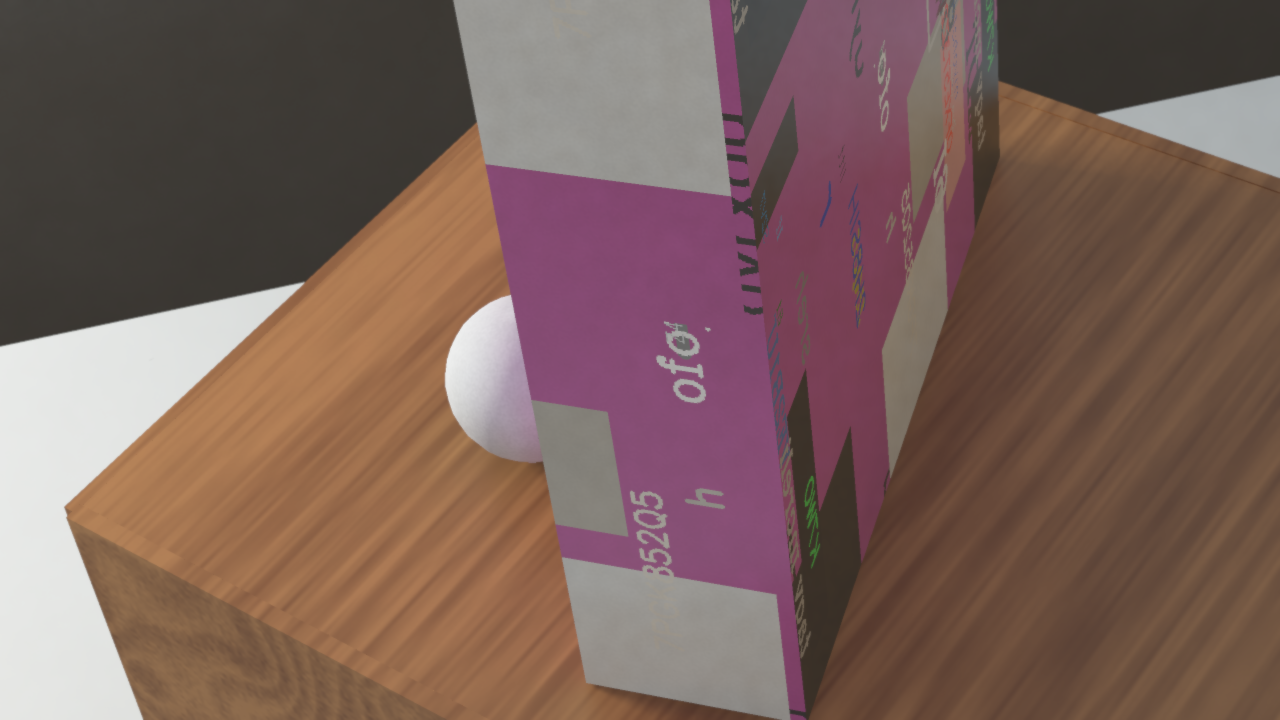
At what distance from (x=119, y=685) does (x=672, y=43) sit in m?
0.622

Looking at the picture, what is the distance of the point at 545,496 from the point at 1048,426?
12.8cm

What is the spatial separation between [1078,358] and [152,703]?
0.268 m

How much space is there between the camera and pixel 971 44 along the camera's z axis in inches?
27.65

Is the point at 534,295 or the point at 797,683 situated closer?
the point at 534,295

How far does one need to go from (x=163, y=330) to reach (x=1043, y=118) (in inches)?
20.97

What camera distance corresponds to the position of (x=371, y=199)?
144.7 centimetres

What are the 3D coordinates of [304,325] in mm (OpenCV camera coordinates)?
(-92, -9, 748)

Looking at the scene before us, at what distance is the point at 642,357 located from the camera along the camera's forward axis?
560 mm

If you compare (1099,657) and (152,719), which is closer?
(1099,657)

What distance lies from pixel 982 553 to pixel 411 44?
2.541 ft

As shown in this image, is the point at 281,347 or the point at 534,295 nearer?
the point at 534,295

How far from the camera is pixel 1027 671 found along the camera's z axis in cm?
63.7

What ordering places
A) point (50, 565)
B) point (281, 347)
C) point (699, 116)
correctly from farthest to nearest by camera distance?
point (50, 565) > point (281, 347) > point (699, 116)

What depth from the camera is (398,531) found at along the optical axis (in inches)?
27.16

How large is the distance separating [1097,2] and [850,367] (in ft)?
2.864

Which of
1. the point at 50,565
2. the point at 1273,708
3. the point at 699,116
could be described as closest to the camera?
the point at 699,116

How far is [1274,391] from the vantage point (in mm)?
691

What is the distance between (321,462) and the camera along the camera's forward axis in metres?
0.710

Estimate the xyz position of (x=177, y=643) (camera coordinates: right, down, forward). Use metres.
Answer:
(-0.121, 0.074, 0.714)

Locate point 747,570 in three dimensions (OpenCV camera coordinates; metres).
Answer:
(0.023, 0.046, 0.599)

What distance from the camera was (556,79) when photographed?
0.512m

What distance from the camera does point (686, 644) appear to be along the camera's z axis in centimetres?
62.5
